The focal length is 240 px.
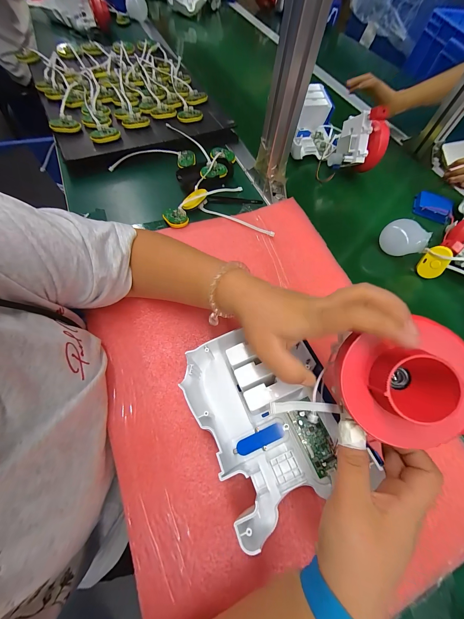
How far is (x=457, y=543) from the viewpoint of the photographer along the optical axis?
0.775 ft

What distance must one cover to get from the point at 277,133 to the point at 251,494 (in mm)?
503

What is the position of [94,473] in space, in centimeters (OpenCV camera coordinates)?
(-12.9, 15.5, 22.2)

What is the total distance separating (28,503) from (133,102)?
0.709 meters

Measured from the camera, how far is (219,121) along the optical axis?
1.779 feet

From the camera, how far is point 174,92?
1.800 feet

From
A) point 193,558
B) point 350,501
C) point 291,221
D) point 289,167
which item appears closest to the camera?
point 350,501

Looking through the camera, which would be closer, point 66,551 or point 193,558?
point 66,551

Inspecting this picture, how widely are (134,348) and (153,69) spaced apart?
2.281ft

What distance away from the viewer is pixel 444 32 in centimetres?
77.2

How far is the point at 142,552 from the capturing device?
219 mm

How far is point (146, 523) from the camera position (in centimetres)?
22.9

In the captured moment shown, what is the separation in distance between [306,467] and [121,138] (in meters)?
0.630

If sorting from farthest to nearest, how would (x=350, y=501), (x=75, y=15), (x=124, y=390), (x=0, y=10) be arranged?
(x=0, y=10), (x=75, y=15), (x=124, y=390), (x=350, y=501)

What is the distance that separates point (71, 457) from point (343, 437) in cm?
22.9

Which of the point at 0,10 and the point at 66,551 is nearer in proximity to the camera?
the point at 66,551

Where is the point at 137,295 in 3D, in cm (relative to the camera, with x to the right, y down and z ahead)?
(-12.7, -1.9, 31.6)

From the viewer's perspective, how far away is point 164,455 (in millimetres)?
256

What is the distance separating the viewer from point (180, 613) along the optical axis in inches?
8.03

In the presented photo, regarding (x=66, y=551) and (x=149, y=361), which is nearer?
(x=66, y=551)

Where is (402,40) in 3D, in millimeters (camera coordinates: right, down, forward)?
(723, -1140, 1000)

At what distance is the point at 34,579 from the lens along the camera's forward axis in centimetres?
15.8

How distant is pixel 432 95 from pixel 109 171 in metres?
0.774
